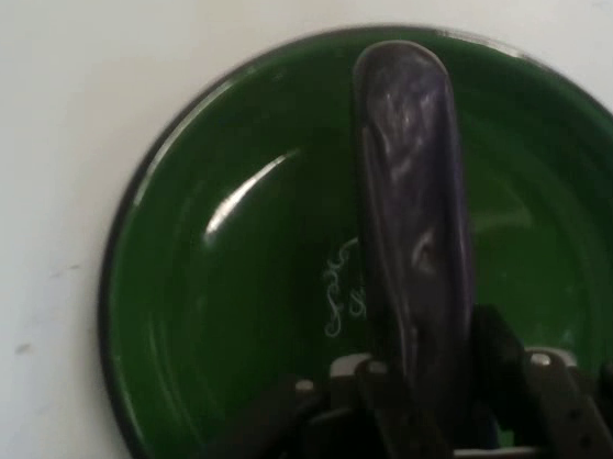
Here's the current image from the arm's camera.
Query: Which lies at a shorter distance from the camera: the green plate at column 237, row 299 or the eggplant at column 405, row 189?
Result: In the depth comparison of the green plate at column 237, row 299 and the eggplant at column 405, row 189, the closer one is the eggplant.
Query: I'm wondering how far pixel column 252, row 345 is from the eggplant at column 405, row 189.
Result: In the real scene, the eggplant at column 405, row 189 and pixel column 252, row 345 are separated by 0.114 metres, point to point.
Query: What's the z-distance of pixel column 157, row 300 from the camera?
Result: Seen from the camera, pixel column 157, row 300 lies at a depth of 0.255 metres.
